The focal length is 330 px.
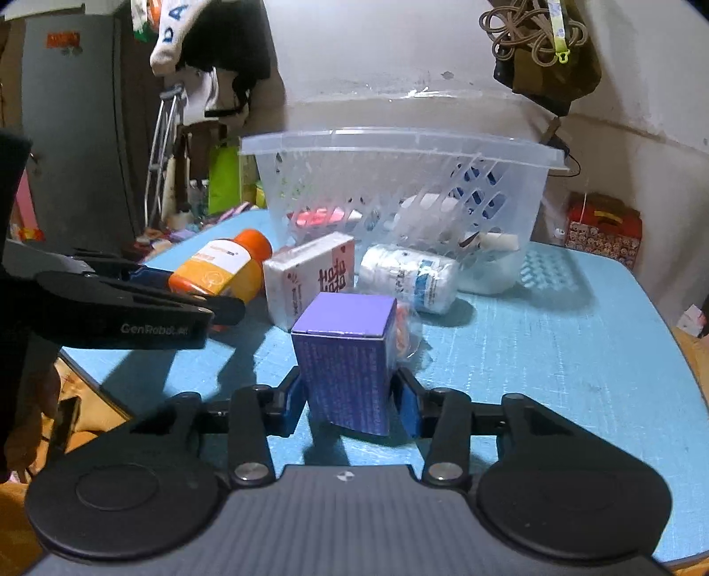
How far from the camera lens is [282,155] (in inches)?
10.16

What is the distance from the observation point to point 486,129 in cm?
86.3

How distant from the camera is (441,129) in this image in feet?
3.036

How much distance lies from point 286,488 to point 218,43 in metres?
1.258

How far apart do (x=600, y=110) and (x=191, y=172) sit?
1697 millimetres

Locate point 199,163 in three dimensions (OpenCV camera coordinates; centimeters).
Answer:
(-72.8, -63.7, 136.4)

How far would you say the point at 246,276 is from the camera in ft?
0.715

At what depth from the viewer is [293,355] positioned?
209 mm

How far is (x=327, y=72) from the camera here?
3.231ft

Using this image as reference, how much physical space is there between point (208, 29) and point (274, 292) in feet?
3.660

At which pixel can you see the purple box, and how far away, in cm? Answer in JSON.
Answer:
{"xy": [348, 354], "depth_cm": 11.9}

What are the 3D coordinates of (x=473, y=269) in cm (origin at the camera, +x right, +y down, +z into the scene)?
(10.0, -2.3, 25.8)

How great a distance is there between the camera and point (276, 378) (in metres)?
0.190

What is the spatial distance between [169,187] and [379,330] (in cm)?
166.9

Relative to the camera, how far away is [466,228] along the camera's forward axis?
9.52 inches

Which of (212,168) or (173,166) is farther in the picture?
(173,166)

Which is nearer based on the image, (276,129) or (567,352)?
(567,352)

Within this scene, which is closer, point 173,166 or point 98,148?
point 173,166
